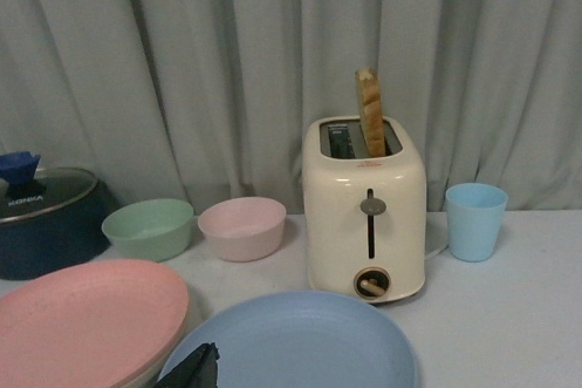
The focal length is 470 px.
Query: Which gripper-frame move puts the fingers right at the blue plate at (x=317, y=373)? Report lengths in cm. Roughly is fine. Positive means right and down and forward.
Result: -4, 25, 24
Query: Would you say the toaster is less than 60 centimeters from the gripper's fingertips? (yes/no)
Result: Yes
